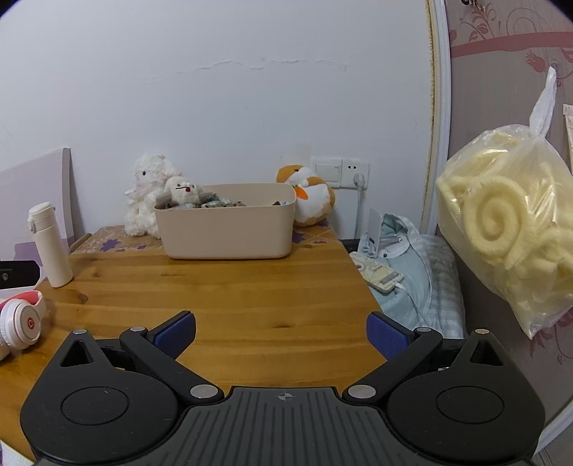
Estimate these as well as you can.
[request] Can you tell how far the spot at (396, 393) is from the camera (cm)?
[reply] 5.4 centimetres
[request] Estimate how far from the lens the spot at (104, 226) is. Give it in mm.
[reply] 756 millimetres
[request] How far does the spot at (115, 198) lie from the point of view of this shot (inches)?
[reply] 28.6 inches
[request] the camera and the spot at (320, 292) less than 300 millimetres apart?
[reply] no
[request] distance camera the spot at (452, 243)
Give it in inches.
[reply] 16.3 inches
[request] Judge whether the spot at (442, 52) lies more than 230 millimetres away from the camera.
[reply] yes
